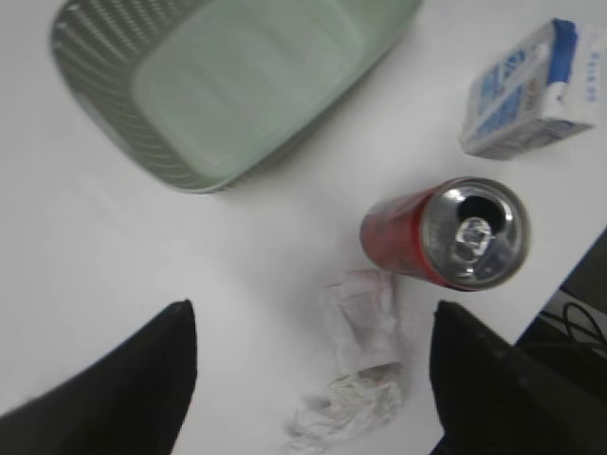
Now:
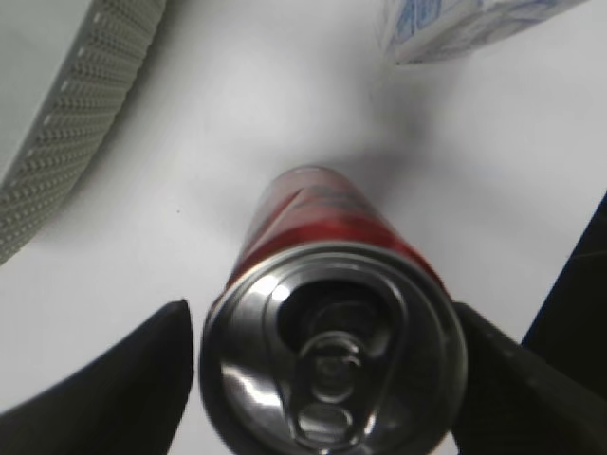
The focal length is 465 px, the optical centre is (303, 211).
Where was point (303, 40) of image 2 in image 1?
[417, 125]
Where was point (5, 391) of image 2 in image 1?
[155, 288]
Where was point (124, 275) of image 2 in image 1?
[266, 231]
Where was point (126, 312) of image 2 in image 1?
[258, 256]
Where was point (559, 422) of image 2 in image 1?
on the gripper
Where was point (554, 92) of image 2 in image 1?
[554, 197]
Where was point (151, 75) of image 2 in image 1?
[325, 118]
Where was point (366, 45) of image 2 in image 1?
[452, 138]
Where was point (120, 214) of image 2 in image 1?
[277, 192]
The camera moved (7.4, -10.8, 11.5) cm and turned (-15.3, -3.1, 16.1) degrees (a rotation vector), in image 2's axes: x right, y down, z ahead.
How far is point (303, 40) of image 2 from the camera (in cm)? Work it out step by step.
Same point in image 1: (417, 125)
Lens distortion: small
Without the rotation = (417, 125) rotated by (15.3, 3.1, -16.1) degrees = (406, -51)
Disparity in x = 406 − 303 = 103 px
Pixels from centre = 406 − 303 = 103 px
Depth = (focal length × move right − pixels from centre × move ahead) ÷ disparity = (465 × 7.4 − 103 × 11.5) ÷ 103 = (3441 − 1184.5) ÷ 103 = 2256.5 ÷ 103 = 21.9 cm
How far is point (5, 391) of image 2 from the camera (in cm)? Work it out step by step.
Same point in image 1: (155, 288)
Lens distortion: small
Without the rotation = (155, 288) rotated by (15.3, 3.1, -16.1) degrees = (194, 198)
Disparity in y = 198 − 391 = -193 px
Pixels from centre = 198 − 211 = -13 px
Depth = (focal length × move down − pixels from centre × move ahead) ÷ disparity = (465 × (-10.8) − (-13) × 11.5) ÷ (-193) = (-5022 − (-149.5)) ÷ (-193) = -4872.5 ÷ (-193) = 25.2 cm
